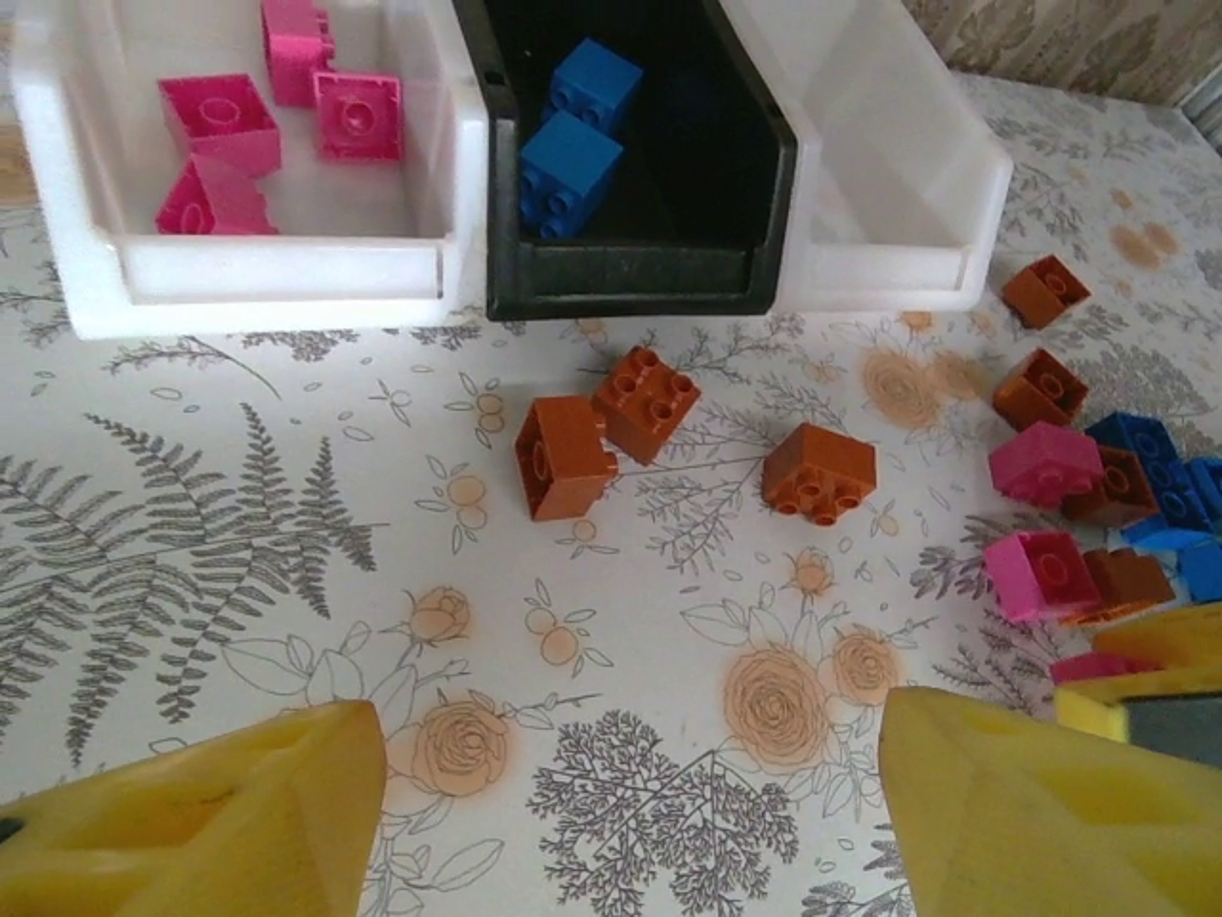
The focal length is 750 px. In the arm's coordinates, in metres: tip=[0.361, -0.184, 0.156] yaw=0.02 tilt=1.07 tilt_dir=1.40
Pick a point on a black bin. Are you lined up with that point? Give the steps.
Black bin: at (631, 287)
Where the gripper would land if it went straight down: (465, 847)
Error right in the image ≈ 0.036 m
Error up in the image ≈ 0.184 m
Image right, in the arm's axes = (cos(yaw), sin(yaw)) = (cos(0.02), sin(0.02)) = (1.000, 0.020)
Image up, in the arm's axes = (-sin(yaw), cos(yaw)) = (-0.020, 1.000)
Move = error right · image right + error up · image up = 0.036 · (1.000, 0.020) + 0.184 · (-0.020, 1.000) = (0.032, 0.185) m
Goal = tip + move = (0.361, -0.184) + (0.032, 0.185) = (0.393, 0.001) m
Length of the move = √(0.032² + 0.185²) = 0.188 m
Lined up (within 0.02 m)? 0.188 ≥ 0.02, so no
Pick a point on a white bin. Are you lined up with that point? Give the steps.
White bin: at (268, 268)
Where the gripper would land if it went straight down: (465, 847)
Error right in the image ≈ -0.083 m
Error up in the image ≈ 0.150 m
Image right, in the arm's axes = (cos(yaw), sin(yaw)) = (cos(0.02), sin(0.02)) = (1.000, 0.020)
Image up, in the arm's axes = (-sin(yaw), cos(yaw)) = (-0.020, 1.000)
Move = error right · image right + error up · image up = -0.083 · (1.000, 0.020) + 0.150 · (-0.020, 1.000) = (-0.086, 0.148) m
Goal = tip + move = (0.361, -0.184) + (-0.086, 0.148) = (0.275, -0.036) m
Length of the move = √((-0.086)² + 0.148²) = 0.171 m
Lined up (within 0.02 m)? 0.171 ≥ 0.02, so no
